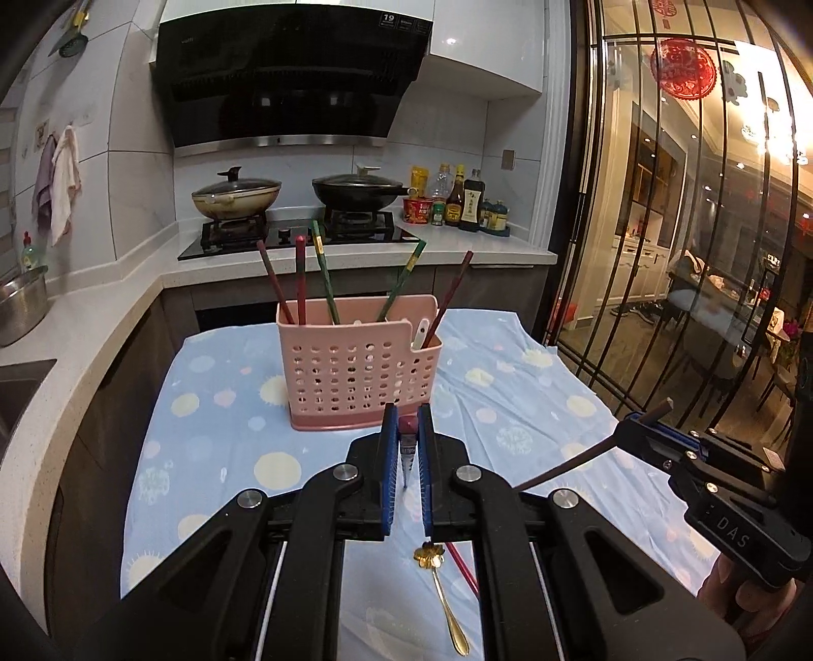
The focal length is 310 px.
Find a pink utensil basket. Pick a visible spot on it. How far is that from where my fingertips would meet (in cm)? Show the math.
Where the fingertips would meet: at (406, 411), depth ≈ 13.1 cm
Pink utensil basket: at (343, 372), depth ≈ 32.8 cm
Ahead = object depth - fingertip depth = 32.8 - 13.1 = 19.7 cm
Right of the fingertips ≈ -6.8 cm
Down from the fingertips ≈ 1.1 cm
Distance = √(ahead² + right² + down²) = √(19.7² + (-6.8)² + 1.1²) = 20.9 cm
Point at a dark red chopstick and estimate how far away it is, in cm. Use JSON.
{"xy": [467, 260], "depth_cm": 38.0}
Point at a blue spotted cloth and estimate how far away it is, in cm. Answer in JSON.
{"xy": [221, 437], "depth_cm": 31.7}
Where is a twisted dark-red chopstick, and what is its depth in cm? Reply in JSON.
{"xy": [300, 239], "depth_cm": 22.1}
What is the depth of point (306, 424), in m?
0.355
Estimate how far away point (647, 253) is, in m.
2.666
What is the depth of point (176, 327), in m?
0.700
